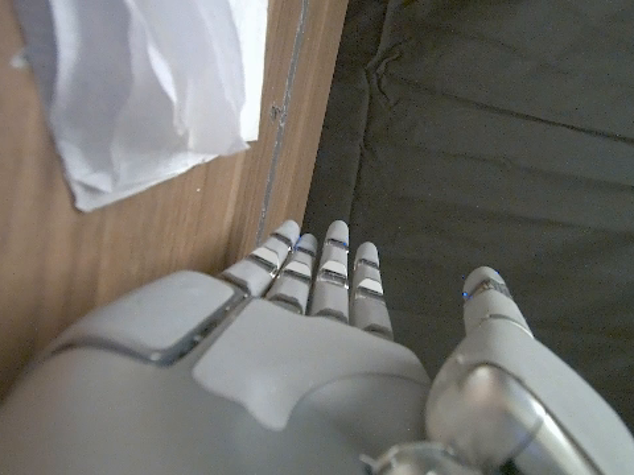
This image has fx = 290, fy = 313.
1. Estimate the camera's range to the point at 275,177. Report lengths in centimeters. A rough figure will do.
28
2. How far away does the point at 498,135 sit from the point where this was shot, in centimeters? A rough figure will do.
49
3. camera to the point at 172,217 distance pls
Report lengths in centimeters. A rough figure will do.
14
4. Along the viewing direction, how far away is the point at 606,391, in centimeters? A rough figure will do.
50
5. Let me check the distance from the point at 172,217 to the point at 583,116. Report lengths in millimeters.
676
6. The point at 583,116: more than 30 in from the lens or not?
no
